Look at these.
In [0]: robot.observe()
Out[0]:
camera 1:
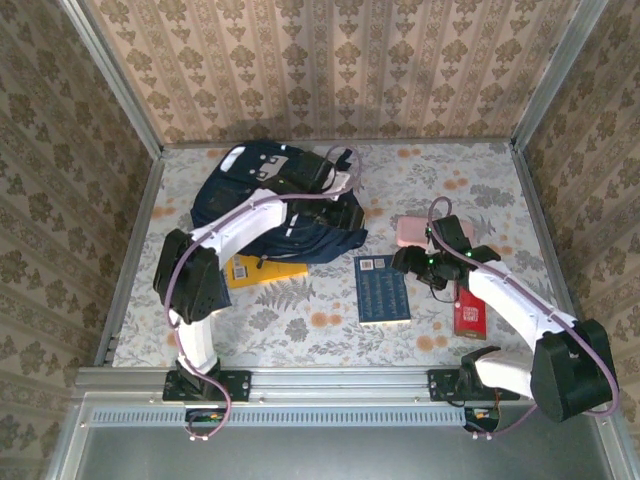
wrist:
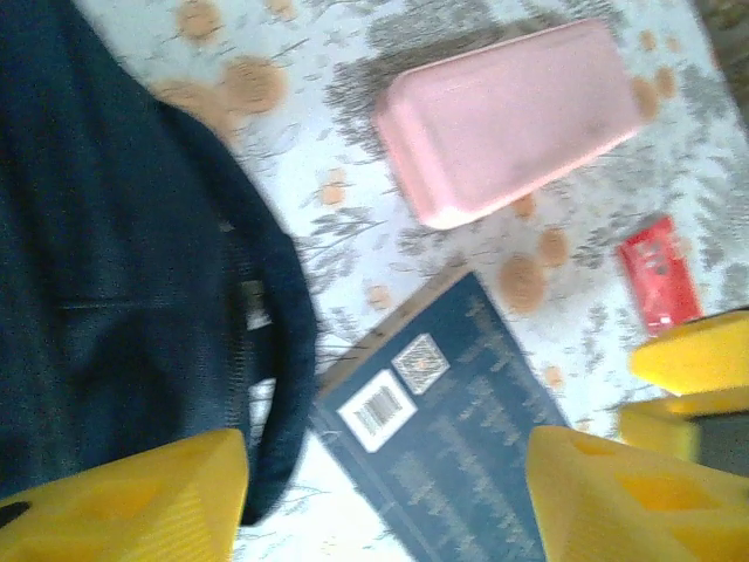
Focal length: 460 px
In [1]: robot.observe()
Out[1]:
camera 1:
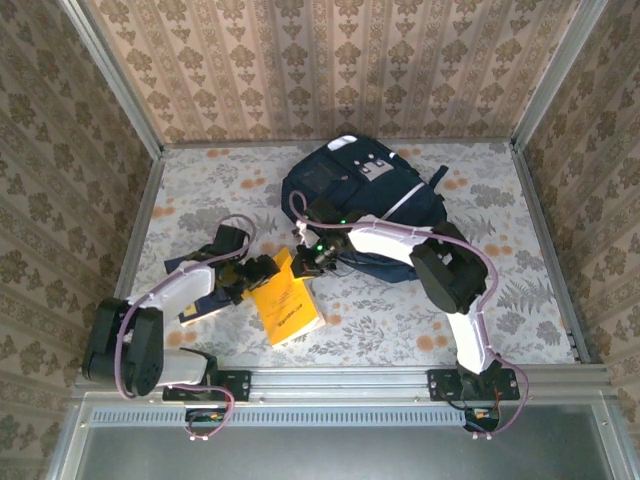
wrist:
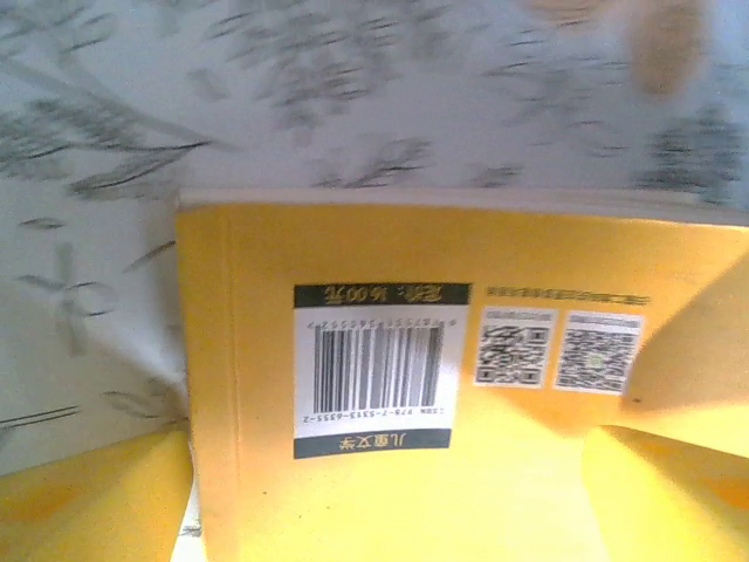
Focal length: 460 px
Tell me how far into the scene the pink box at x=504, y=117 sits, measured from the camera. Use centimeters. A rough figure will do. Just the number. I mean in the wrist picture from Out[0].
27

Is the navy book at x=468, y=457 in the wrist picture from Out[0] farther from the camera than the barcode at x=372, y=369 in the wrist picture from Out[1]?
yes

